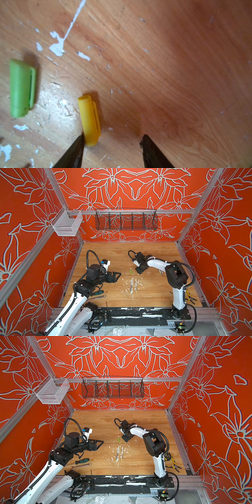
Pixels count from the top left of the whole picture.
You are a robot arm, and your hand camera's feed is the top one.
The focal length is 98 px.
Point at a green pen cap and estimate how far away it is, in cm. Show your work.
Position in the image: (20, 89)
Edge pixels: (22, 61), (23, 116)
Size in pixels = √((23 − 22)² + (116 − 61)²) = 55 px
Actual size ≈ 4.2 cm
Depth = focal length × actual size / size in pixels = 98 × 4.2 / 55 = 7.5 cm
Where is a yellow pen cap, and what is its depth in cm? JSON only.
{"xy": [89, 120], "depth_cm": 8.4}
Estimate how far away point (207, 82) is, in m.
0.10
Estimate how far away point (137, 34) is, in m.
0.08
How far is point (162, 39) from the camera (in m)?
0.08
